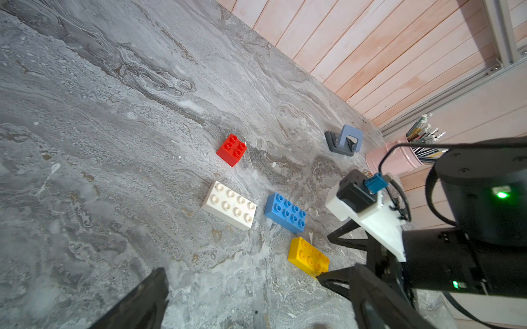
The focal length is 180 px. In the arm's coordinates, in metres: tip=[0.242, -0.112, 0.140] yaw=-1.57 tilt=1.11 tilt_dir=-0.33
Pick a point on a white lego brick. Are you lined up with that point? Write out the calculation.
White lego brick: pixel (224, 202)
Spot straight below the gripper: (188, 280)
Error right in the picture ≈ 0.021 m
Error up in the picture ≈ 0.075 m
Picture right, in the arm's axes = (cos(yaw), sin(yaw)) = (cos(-1.57), sin(-1.57)) = (0.001, -1.000)
Picture up, in the arm's axes = (-sin(yaw), cos(yaw)) = (1.000, 0.001)
Move = error right * picture right + error up * picture up = 0.021 * (0.001, -1.000) + 0.075 * (1.000, 0.001) = (0.075, -0.021) m
Target = tip + move = (0.242, -0.112) + (0.075, -0.021) = (0.317, -0.133) m
Distance to move = sqrt(0.075^2 + (-0.021)^2) = 0.078 m
Lined up (within 0.02 m)? 0.078 >= 0.02, so no
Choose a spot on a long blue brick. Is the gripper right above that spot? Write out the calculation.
Long blue brick: pixel (282, 211)
Spot straight below the gripper: (188, 280)
Error right in the picture ≈ 0.115 m
Error up in the picture ≈ 0.083 m
Picture right, in the arm's axes = (cos(yaw), sin(yaw)) = (cos(-1.57), sin(-1.57)) = (0.001, -1.000)
Picture up, in the arm's axes = (-sin(yaw), cos(yaw)) = (1.000, 0.001)
Move = error right * picture right + error up * picture up = 0.115 * (0.001, -1.000) + 0.083 * (1.000, 0.001) = (0.083, -0.115) m
Target = tip + move = (0.242, -0.112) + (0.083, -0.115) = (0.325, -0.227) m
Distance to move = sqrt(0.083^2 + (-0.115)^2) = 0.142 m
Lined up (within 0.02 m)? 0.142 >= 0.02, so no
